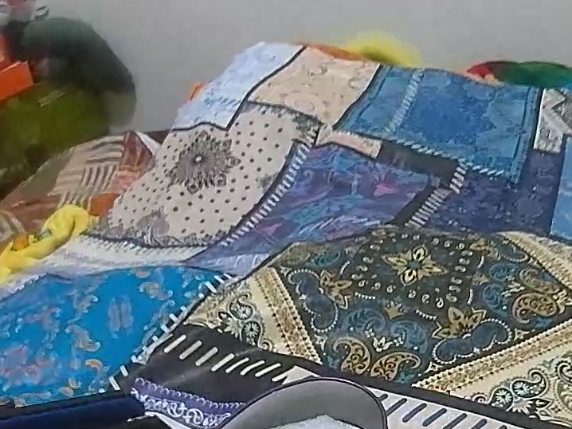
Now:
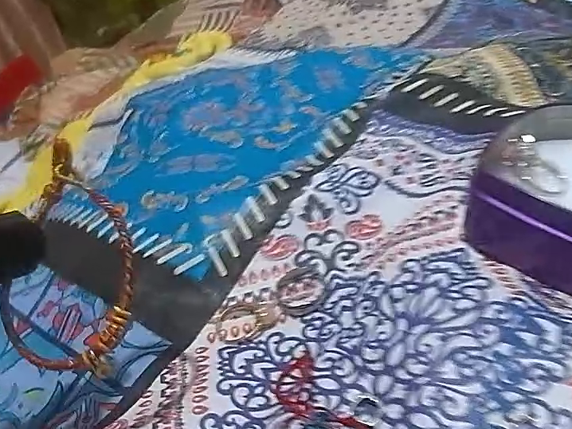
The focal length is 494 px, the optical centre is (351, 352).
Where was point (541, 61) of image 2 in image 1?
[313, 287]
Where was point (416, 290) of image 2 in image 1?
out of view
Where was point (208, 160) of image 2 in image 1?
out of view
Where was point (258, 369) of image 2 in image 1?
out of view
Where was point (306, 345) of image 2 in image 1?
out of view
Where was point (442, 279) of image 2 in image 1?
out of view
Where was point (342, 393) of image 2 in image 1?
out of view
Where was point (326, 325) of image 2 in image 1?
out of view
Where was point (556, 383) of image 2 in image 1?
out of view
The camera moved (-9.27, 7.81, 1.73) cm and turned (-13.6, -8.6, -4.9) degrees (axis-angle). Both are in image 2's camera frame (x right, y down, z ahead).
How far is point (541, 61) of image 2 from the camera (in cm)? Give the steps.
Same point in image 1: (313, 287)
Lens distortion: too large to triangulate
Depth by eye ≈ 25.2 cm
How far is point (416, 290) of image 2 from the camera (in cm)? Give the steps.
Same point in image 1: out of view, so can't triangulate
Depth by eye ≈ 17.6 cm
